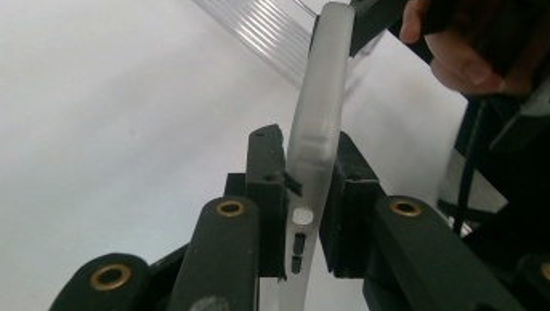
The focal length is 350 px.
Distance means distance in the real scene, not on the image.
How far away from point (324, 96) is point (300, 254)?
0.138ft

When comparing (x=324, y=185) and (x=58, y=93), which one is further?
(x=58, y=93)

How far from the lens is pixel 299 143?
0.08 meters

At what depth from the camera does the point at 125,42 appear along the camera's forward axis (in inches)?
11.08

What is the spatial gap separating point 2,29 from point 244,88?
0.19 meters

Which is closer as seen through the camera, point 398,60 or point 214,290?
point 214,290

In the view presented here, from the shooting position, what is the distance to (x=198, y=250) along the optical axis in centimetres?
6.0

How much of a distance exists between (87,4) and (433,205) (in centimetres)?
37.7

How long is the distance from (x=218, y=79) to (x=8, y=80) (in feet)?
0.51

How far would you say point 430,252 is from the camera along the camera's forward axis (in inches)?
2.32

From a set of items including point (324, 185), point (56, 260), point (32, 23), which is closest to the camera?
point (324, 185)

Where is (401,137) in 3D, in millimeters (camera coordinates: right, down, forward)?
(141, -21, 396)

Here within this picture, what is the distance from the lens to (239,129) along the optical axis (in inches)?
11.52

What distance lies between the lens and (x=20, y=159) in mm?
202

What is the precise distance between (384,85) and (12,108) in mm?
375

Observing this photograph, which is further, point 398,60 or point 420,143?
point 398,60

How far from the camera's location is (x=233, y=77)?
31.9 centimetres

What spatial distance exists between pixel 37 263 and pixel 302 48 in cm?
31.4

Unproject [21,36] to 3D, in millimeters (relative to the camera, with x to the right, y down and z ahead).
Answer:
(-183, -87, 241)

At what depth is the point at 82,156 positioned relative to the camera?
8.68 inches

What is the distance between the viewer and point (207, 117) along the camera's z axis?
0.28 m

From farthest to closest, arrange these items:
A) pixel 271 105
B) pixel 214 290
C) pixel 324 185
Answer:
pixel 271 105 > pixel 324 185 > pixel 214 290

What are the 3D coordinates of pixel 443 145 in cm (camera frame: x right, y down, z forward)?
(20.2, -1.3, 42.6)
